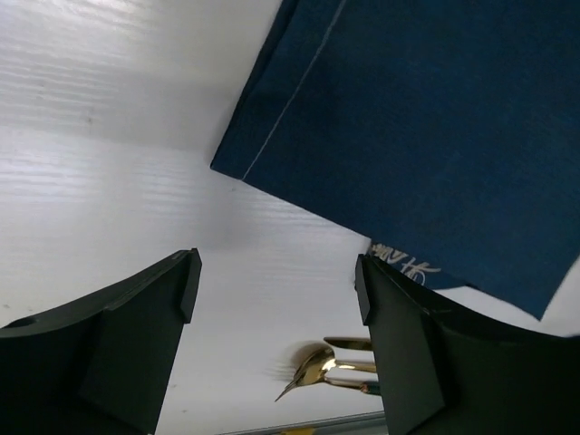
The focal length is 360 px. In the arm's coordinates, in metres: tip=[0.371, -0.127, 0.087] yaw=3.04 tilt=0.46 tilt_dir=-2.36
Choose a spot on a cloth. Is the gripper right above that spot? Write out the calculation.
Cloth: pixel (418, 122)
Going straight down, the gripper lands at: (244, 191)
Error right in the image ~ 0.105 m
Error up in the image ~ 0.033 m
Image right, in the arm's axes = (cos(yaw), sin(yaw)) = (cos(3.04), sin(3.04)) = (-0.995, 0.101)
Image up, in the arm's axes = (-sin(yaw), cos(yaw)) = (-0.101, -0.995)
Move = error right * image right + error up * image up = 0.105 * (-0.995, 0.101) + 0.033 * (-0.101, -0.995) = (-0.108, -0.022) m
Goal = tip + move = (0.371, -0.127) + (-0.108, -0.022) = (0.263, -0.149) m
Length of the move = sqrt((-0.108)**2 + (-0.022)**2) = 0.110 m
Lined up (within 0.02 m)? 0.110 >= 0.02, so no
